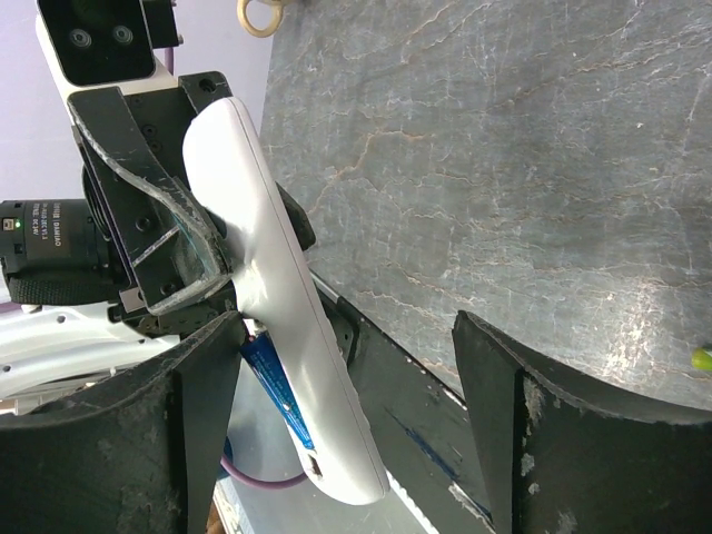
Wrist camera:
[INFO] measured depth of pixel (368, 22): 428 millimeters.
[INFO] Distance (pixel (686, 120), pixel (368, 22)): 310 millimeters.
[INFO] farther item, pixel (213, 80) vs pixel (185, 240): Pixel (213, 80).
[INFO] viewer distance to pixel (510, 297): 304 millimeters.
